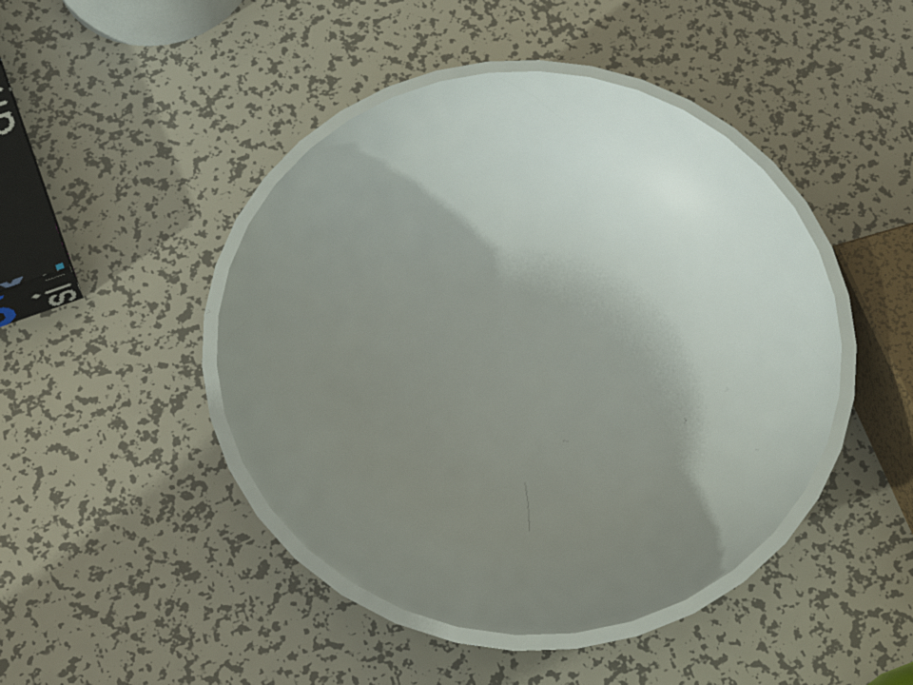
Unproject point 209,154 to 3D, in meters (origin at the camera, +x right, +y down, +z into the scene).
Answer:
(-0.060, -0.045, 0.402)

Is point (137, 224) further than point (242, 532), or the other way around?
point (137, 224)

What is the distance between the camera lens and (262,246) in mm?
361

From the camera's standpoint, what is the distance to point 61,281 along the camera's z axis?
1.233 feet

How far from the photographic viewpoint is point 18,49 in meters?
0.416

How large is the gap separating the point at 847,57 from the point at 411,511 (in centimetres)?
16.1

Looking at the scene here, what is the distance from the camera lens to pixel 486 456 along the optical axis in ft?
1.194

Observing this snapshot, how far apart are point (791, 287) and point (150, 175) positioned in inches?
6.06

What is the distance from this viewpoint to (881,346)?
34.7 cm

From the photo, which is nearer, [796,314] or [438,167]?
[796,314]

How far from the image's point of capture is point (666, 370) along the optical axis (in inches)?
14.67

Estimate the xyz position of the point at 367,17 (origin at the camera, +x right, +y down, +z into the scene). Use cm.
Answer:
(-2.2, -8.2, 42.0)

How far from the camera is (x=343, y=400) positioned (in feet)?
1.207

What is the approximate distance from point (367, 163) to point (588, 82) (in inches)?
2.07

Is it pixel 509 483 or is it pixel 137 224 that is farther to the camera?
pixel 137 224

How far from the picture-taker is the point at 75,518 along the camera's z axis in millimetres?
363
